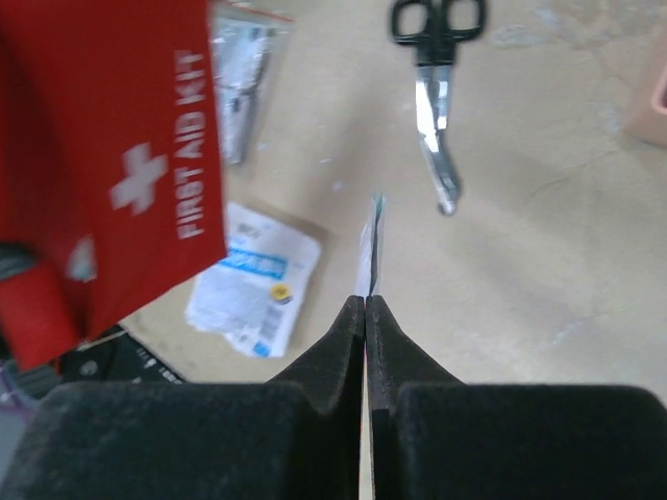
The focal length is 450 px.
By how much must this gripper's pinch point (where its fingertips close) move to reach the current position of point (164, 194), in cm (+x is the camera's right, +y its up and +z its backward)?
(-9.8, 4.7, -9.5)

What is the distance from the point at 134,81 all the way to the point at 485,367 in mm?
267

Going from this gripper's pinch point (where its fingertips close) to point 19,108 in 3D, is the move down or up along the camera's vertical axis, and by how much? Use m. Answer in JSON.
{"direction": "up", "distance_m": 0.068}

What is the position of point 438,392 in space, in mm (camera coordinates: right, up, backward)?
(8, -11, -33)

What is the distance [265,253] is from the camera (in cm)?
35.3

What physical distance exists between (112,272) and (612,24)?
309mm

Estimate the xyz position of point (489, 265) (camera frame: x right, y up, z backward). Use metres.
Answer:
(0.105, -0.010, -0.298)

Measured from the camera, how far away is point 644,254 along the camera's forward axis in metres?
0.26

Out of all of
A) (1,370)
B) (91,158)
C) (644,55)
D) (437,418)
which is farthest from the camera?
(1,370)

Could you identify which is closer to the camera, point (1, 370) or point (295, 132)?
point (295, 132)

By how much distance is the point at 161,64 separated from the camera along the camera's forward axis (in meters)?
0.21

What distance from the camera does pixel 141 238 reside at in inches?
9.50

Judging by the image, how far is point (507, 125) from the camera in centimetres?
28.3

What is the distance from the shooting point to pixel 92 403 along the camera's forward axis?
1.37 inches

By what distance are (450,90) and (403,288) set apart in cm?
13.9

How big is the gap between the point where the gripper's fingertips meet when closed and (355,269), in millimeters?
191

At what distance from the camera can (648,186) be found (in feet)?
0.83

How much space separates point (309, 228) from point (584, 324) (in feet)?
0.67

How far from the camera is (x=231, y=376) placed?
0.40 metres

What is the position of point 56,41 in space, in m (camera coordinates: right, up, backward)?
(-0.096, 0.073, -0.166)

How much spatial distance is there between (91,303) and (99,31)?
0.425 ft

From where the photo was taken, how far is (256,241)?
1.163ft

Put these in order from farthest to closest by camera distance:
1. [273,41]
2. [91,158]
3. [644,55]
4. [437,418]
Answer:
[273,41] → [644,55] → [91,158] → [437,418]

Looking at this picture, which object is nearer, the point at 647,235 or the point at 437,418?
the point at 437,418

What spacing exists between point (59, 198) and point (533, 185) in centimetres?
25.8

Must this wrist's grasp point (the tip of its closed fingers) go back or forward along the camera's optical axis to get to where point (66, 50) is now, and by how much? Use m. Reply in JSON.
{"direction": "forward", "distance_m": 0.021}
